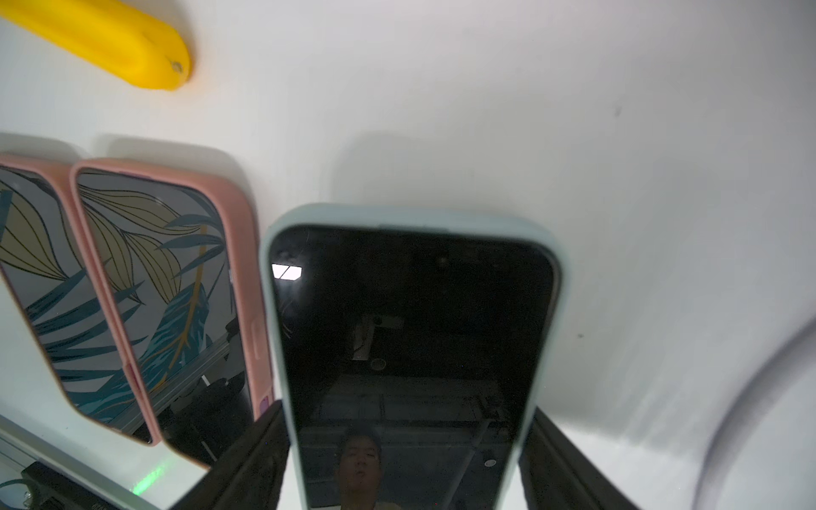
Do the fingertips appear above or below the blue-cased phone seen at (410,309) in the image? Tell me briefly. The fingertips appear below the blue-cased phone seen at (410,309) in the image.
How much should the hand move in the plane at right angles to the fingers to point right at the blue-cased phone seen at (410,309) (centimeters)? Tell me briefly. 0.2 centimeters right and 4.2 centimeters up in the tool frame.
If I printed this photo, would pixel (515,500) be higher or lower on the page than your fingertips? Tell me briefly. In the photo, pixel (515,500) appears lower than the fingertips.
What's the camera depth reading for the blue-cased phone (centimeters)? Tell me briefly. That's 7.4 centimeters.
